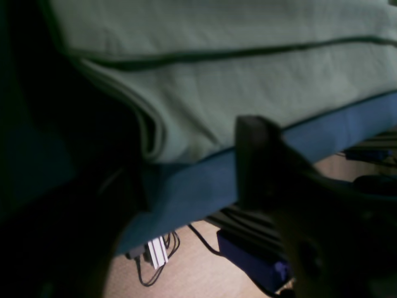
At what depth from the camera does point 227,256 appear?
0.371m

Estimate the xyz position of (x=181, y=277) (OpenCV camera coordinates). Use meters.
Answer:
(-0.071, 0.554, 0.960)

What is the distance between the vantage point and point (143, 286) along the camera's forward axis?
2.859ft

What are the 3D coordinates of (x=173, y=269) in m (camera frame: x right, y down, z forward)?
(-0.104, 0.503, 0.937)

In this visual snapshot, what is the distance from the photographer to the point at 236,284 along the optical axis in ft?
3.714

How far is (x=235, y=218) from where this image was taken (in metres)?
0.356

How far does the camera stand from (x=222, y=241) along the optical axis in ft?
1.245

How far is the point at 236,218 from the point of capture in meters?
0.354

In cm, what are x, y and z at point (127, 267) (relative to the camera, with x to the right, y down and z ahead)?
(-26.3, 44.2, 83.6)

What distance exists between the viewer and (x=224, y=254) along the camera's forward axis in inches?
14.80

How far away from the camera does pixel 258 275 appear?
313 mm

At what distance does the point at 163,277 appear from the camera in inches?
35.98
